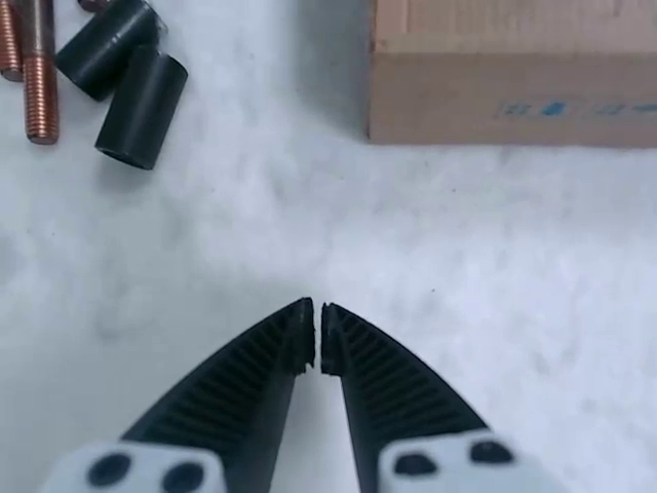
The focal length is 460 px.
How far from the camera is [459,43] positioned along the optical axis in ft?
0.346

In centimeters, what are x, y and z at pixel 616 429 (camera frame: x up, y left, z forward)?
(-5.8, -8.8, 14.6)

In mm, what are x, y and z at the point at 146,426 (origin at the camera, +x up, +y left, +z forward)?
(-33, 35, 85)

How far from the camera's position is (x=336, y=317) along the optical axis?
0.126 m

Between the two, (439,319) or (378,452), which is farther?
(439,319)

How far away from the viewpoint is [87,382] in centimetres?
15.3

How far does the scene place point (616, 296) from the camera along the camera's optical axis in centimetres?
15.0

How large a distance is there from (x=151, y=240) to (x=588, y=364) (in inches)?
5.86

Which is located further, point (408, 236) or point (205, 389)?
point (408, 236)

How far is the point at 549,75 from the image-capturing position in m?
0.114

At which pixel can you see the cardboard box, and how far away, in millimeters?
(513, 92), 122 millimeters

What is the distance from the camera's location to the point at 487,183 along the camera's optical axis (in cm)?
15.6

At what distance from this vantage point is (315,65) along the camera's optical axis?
162 millimetres

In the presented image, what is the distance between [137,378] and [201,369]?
0.064m

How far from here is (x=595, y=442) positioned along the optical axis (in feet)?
0.478

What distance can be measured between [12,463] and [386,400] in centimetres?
13.3

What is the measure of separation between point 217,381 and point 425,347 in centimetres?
7.5
